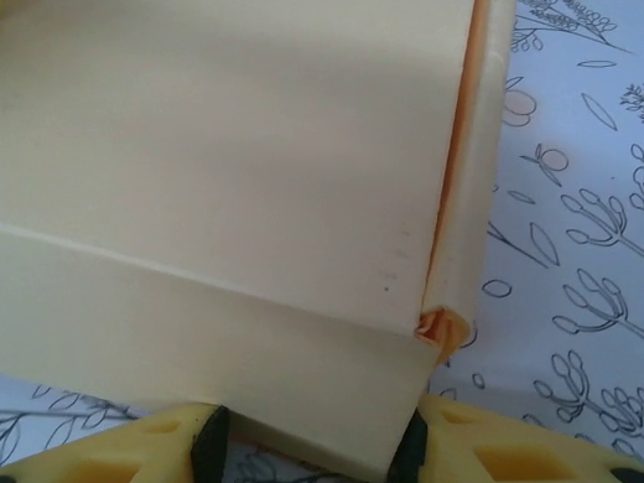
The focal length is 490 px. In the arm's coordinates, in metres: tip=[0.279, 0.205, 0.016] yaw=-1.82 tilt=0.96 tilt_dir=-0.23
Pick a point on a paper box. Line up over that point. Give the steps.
Paper box: pixel (197, 178)
Spot straight below the gripper: (308, 419)
Offset right in the picture ≈ -0.016 m
Offset up in the picture ≈ 0.029 m
Picture right, in the arm's axes = (cos(yaw), sin(yaw)) = (cos(-1.82), sin(-1.82)) = (-0.247, -0.969)
Picture up, in the arm's axes = (-sin(yaw), cos(yaw)) = (0.969, -0.247)
Move = offset right * picture right + offset up * picture up = -0.016 * (-0.247, -0.969) + 0.029 * (0.969, -0.247) = (0.032, 0.008) m
Target = tip + move = (0.279, 0.205) + (0.032, 0.008) = (0.311, 0.213) m
Length of the move = sqrt(0.032^2 + 0.008^2) = 0.033 m
Already lined up (within 0.02 m)? 0.033 >= 0.02, so no
